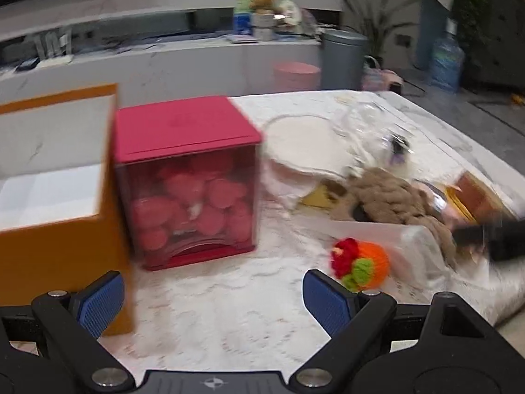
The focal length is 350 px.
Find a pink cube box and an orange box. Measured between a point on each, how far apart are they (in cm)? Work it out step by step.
Pink cube box: pixel (187, 158), depth ≈ 26.6 cm
Orange box: pixel (13, 212), depth ≈ 38.1 cm
Offset across the image ≈ 23.1 cm
Depth offset = 38.1 − 26.6 = 11.5 cm
Straight-line distance = √(offset across the image² + depth offset²) = √(23.1² + 11.5²) = 25.8 cm
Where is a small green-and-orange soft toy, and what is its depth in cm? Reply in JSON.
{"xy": [360, 265], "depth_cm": 25.5}
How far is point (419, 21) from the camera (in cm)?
202.7
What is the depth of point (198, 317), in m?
0.268
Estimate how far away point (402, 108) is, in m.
0.667
